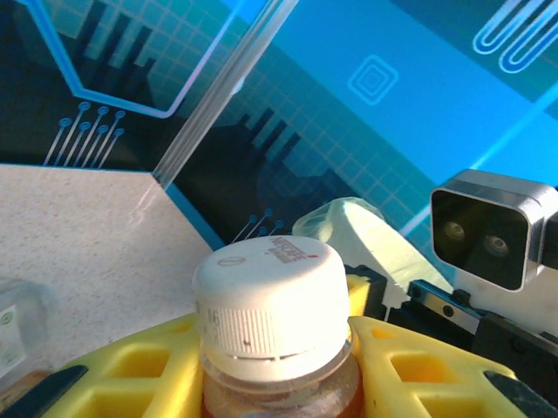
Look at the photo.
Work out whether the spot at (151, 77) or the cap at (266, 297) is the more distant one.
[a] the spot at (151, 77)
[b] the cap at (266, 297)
a

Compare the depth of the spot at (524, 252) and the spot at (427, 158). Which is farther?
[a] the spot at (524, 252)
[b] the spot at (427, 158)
b

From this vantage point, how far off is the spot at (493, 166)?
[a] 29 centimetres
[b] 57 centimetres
b

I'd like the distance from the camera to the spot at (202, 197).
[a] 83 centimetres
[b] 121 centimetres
a

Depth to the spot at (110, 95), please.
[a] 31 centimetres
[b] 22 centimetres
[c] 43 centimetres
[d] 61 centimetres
d

